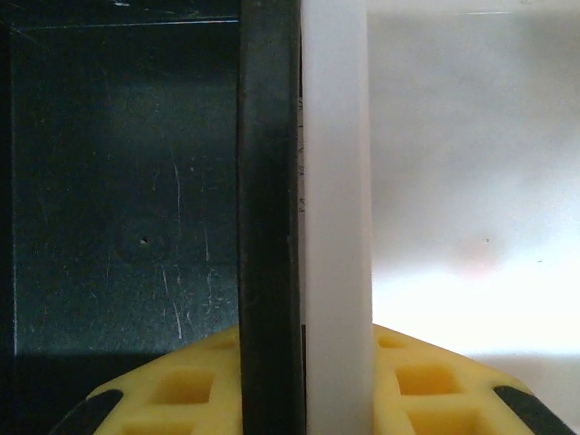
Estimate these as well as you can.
Prompt: Distance, please: fingertips to the white bin at 478,156. Report lengths in centimeters.
Response: Roughly 8.8 centimetres.

Prompt: How far off is the black bin at 120,207 from whoever took this picture in centimeters?
Response: That's 14.1 centimetres.

Prompt: Tell me the sideways distance I'd have to cover to line up with the black bin at 120,207. Report lengths in centimeters.
Response: 6.6 centimetres left, approximately.

Prompt: how far is the black bin at 120,207 off the gripper line vertically in the hand cam
Report lengths in centimeters.
Response: Estimate: 0.8 centimetres up.

